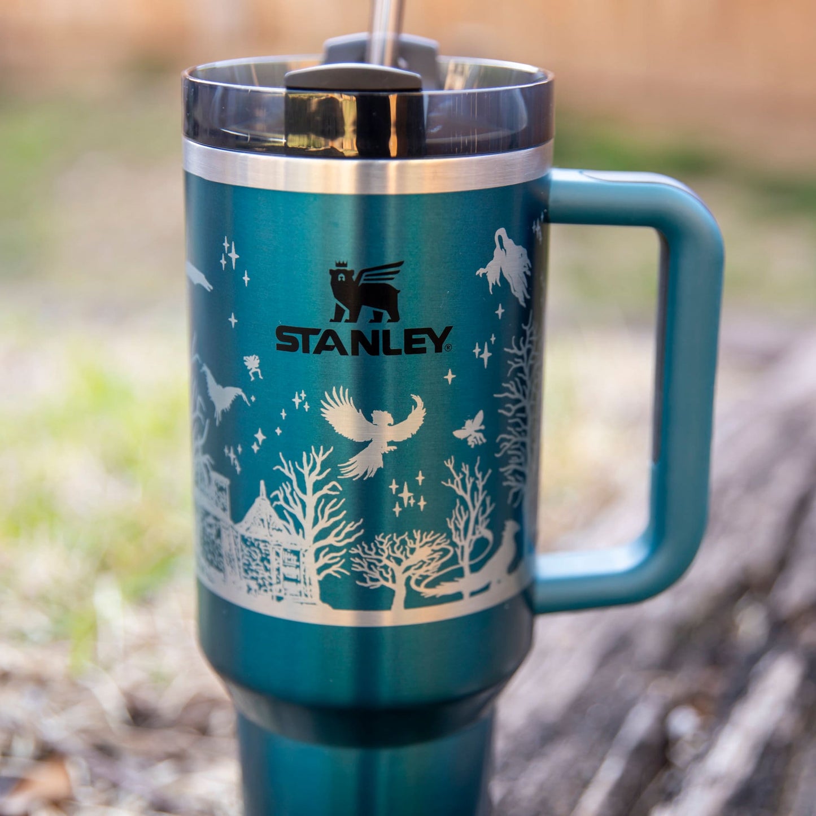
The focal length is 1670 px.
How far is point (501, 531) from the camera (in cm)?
47.5
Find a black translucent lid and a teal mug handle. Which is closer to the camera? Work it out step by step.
Black translucent lid: at (366, 113), depth ≈ 42.8 cm
Teal mug handle: at (670, 388), depth ≈ 48.5 cm
Depths: 42.8 < 48.5
Closer to the camera: black translucent lid
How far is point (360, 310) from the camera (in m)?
0.439
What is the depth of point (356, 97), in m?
0.428
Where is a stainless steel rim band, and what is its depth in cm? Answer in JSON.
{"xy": [366, 171], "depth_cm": 43.0}
